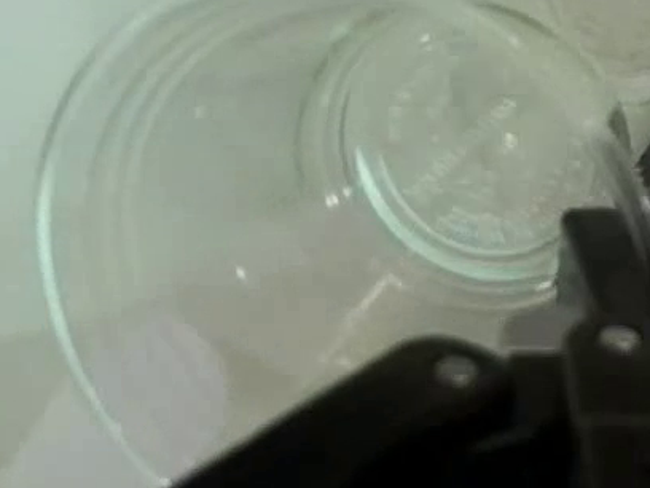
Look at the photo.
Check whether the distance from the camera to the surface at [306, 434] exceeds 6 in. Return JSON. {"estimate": false}
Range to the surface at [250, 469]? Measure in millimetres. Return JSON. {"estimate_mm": 107}
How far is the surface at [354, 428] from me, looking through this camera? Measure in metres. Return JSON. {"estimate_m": 0.112}
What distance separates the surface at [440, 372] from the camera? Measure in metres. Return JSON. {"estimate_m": 0.119}
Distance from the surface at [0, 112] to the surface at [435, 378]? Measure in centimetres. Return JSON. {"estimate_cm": 31.6}
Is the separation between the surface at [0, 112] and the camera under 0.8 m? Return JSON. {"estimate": true}
